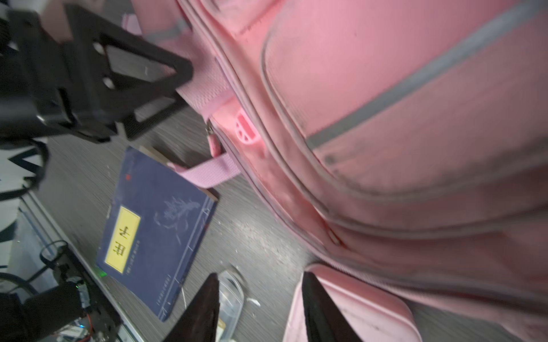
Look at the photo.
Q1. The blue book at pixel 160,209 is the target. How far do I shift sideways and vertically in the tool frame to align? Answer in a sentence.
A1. It's 126 millimetres left and 62 millimetres down.

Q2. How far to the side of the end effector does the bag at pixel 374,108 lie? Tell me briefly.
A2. From here, 70 millimetres right.

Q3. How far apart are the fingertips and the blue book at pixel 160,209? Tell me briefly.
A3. Around 197 millimetres, I'd say.

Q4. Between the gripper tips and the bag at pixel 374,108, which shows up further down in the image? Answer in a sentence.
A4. The gripper tips are further down in the image.

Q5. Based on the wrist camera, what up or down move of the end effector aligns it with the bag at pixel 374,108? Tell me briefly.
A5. A correction of 67 millimetres up.

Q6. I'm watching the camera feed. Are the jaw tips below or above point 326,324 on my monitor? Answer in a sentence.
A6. The jaw tips appear above point 326,324 in the image.

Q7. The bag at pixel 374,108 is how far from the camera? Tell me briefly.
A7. About 117 millimetres from the camera.

